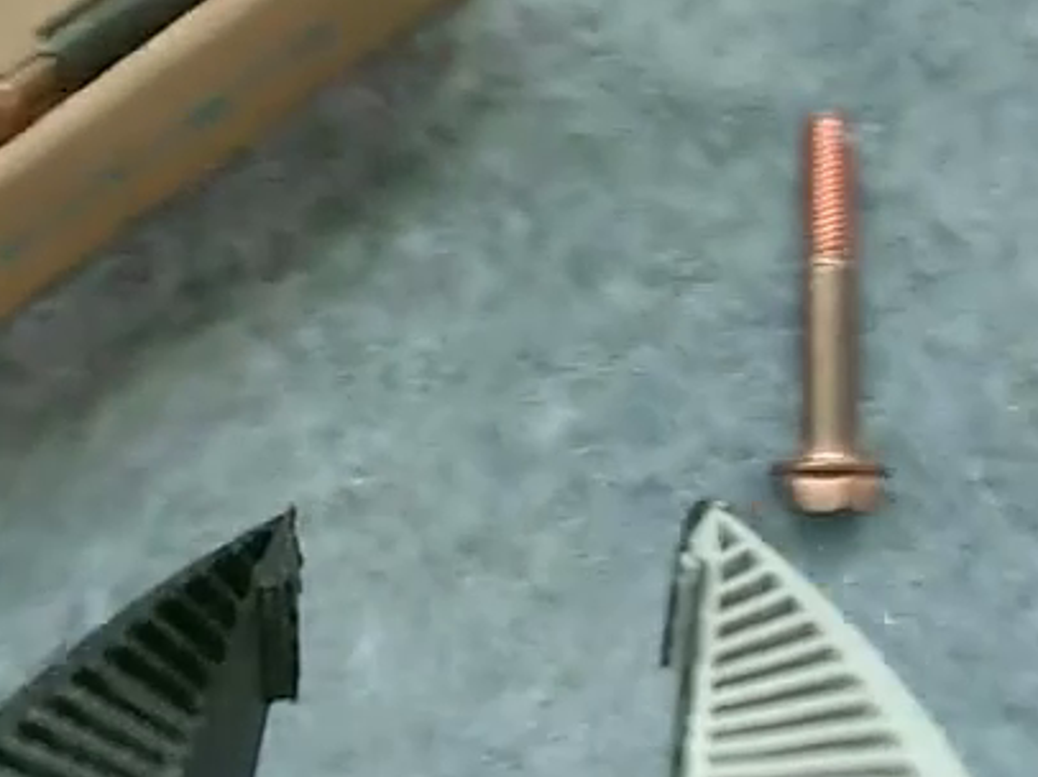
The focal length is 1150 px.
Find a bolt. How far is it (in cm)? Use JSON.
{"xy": [827, 313], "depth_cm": 21.0}
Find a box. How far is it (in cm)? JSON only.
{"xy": [85, 175], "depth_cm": 20.3}
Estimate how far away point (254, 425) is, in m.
0.230
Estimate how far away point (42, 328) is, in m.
0.239
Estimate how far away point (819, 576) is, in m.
0.212
